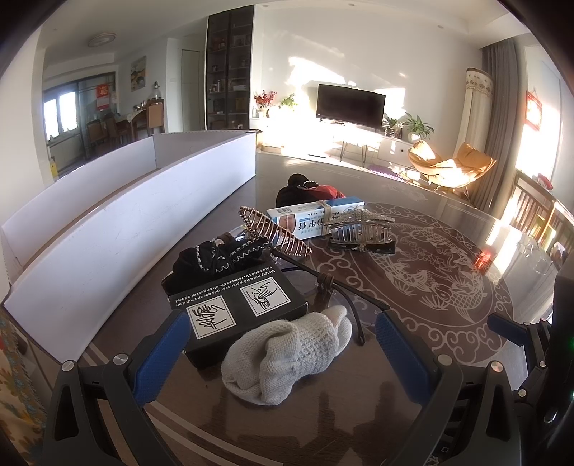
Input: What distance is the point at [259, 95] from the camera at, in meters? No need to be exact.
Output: 2.59
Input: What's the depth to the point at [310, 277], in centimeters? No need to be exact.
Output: 23
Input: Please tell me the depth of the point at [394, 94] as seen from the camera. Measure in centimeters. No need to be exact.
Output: 201
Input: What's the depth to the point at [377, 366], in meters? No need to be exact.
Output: 0.15
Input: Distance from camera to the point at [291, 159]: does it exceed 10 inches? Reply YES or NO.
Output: YES
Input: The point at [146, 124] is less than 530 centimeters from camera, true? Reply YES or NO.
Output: YES
